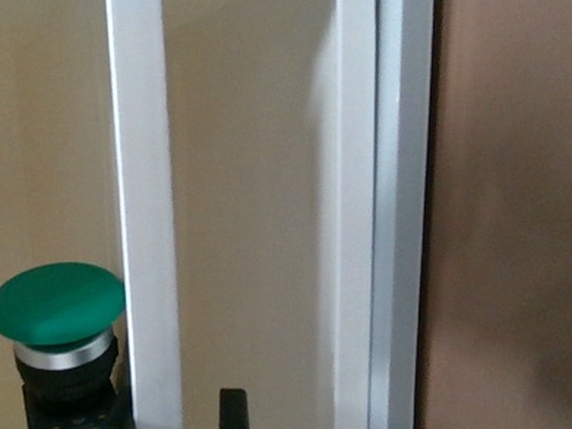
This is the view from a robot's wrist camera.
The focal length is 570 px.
Say the depth of the spot at pixel (442, 103). (in centimeters) 17.0cm
Please report the distance between the lens and the spot at pixel (486, 297). (in centimeters) 16.0cm
what depth is the green button at
(in centimeters) 14.8cm
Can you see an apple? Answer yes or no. no
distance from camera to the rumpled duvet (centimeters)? This photo doesn't show any rumpled duvet.
